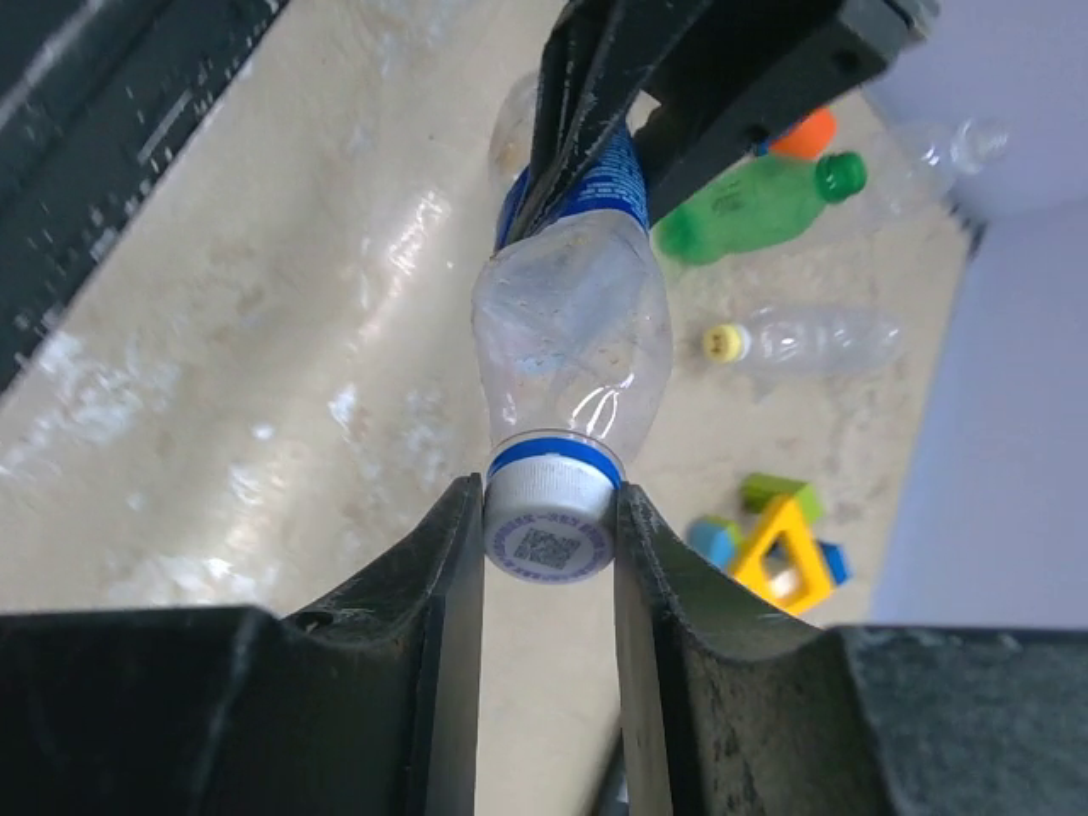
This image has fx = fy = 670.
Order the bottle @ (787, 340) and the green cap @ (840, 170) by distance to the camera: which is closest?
the green cap
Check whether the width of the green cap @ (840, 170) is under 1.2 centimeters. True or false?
False.
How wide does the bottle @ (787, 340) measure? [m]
About 0.058 meters.
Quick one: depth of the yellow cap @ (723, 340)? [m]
Its depth is about 0.514 meters.
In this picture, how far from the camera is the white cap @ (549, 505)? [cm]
The white cap @ (549, 505) sits about 13.6 centimeters away.
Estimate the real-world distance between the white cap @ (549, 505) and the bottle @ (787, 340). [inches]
Close to 17.4 inches.
